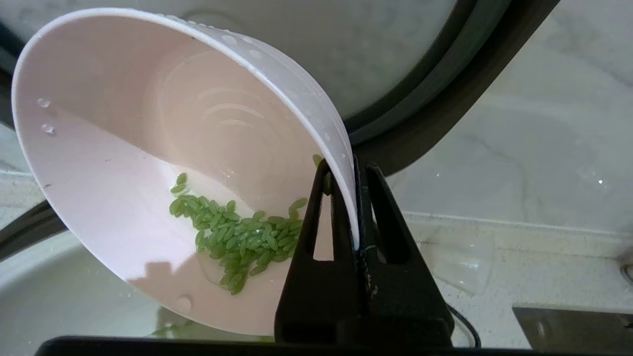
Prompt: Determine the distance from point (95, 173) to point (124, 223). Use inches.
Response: 1.3 in or so.

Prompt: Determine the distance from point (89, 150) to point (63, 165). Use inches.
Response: 0.6 in or so.

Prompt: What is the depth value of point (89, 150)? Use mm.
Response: Its depth is about 165 mm.

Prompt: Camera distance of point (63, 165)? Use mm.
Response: Approximately 155 mm.

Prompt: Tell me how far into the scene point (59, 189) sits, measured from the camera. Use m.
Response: The depth is 0.155 m.

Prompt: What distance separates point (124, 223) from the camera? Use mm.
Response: 181 mm from the camera.

